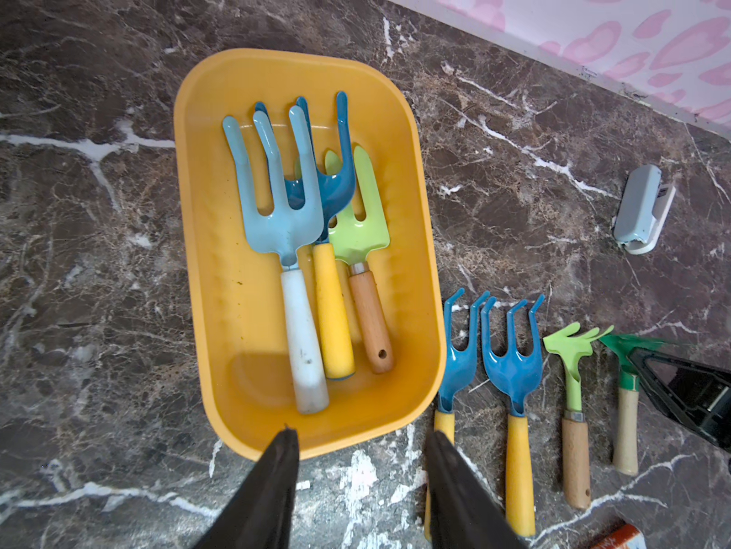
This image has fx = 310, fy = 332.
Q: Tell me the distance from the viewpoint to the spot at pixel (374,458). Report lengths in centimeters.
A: Roughly 27.1 cm from the viewpoint.
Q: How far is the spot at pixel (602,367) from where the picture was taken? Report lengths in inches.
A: It's roughly 14.9 in from the lens.
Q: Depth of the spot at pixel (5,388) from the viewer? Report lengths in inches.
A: It's 7.5 in away.
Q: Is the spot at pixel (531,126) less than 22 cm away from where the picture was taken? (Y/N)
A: N
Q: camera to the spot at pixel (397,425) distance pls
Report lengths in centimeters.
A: I'd estimate 21.2 cm.
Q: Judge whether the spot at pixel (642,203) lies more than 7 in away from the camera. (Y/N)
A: Y
